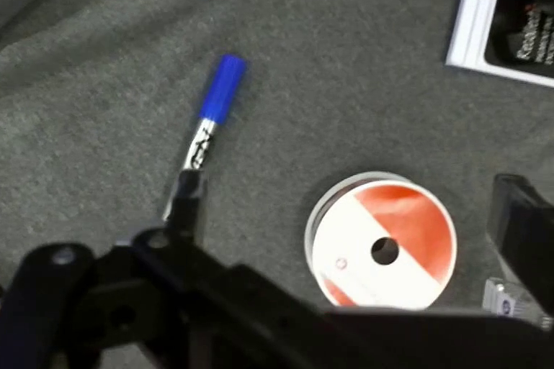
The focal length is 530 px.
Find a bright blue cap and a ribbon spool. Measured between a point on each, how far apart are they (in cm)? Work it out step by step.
Bright blue cap: pixel (224, 88), depth ≈ 34.2 cm
Ribbon spool: pixel (380, 244), depth ≈ 36.0 cm
Difference across the image ≈ 14.8 cm
Depth difference = 36.0 - 34.2 = 1.8 cm
Straight-line distance = √(difference across the image² + depth difference²) = √(14.8² + 1.8²) = 14.9 cm
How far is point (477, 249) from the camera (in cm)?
39.1
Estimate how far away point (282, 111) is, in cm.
36.3
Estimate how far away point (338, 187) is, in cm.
36.8
